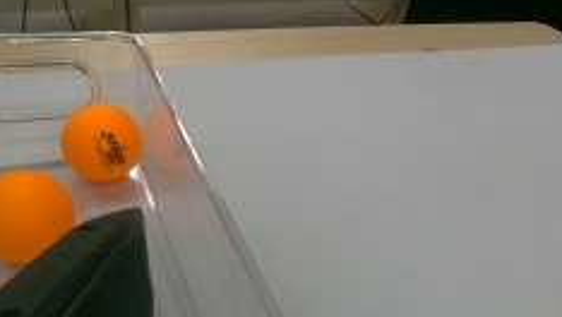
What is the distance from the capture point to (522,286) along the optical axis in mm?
267

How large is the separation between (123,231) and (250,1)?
1.59 m

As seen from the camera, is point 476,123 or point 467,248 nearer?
point 467,248

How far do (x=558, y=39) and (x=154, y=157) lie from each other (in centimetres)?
55.5

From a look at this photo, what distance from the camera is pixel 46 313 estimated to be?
6.4cm

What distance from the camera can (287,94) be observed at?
389mm

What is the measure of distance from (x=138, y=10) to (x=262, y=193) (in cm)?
130.2

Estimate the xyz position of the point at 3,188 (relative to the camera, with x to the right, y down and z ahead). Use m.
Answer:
(-0.112, 0.013, 0.217)

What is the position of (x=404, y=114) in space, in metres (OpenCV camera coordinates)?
(0.095, -0.033, 0.396)

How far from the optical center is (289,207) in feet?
0.95

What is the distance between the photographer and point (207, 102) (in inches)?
14.31

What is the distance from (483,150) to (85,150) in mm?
267

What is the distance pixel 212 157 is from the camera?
31.5 cm

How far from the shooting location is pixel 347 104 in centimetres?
39.3

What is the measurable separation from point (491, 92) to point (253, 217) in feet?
0.91

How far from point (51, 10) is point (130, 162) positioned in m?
1.27

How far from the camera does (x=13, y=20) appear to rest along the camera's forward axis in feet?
4.49

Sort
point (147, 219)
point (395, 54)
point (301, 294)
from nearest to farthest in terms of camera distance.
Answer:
point (301, 294)
point (147, 219)
point (395, 54)

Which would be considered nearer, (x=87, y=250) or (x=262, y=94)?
(x=87, y=250)

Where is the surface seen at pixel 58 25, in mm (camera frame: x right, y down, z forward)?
(-574, -344, 1413)

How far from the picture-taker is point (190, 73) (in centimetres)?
39.0

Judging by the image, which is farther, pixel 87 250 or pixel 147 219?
pixel 147 219

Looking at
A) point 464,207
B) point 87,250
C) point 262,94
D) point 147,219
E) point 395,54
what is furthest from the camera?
point 395,54
